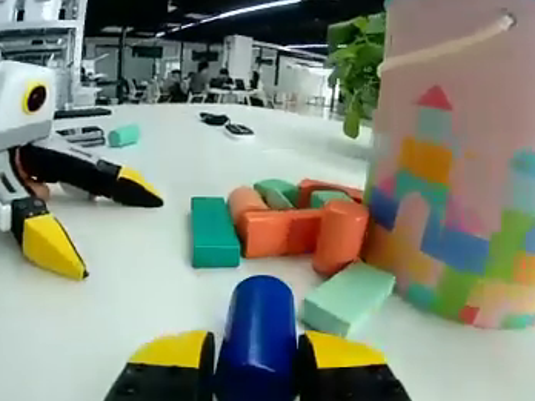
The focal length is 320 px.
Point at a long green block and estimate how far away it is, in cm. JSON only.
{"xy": [214, 231], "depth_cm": 21.5}
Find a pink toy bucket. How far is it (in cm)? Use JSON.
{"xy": [488, 145], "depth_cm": 12.5}
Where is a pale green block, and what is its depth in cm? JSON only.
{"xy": [349, 295], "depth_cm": 15.5}
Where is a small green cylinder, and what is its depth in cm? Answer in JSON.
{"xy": [125, 135], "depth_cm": 51.7}
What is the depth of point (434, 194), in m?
0.155
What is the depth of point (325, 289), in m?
0.160
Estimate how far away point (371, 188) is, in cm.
21.7
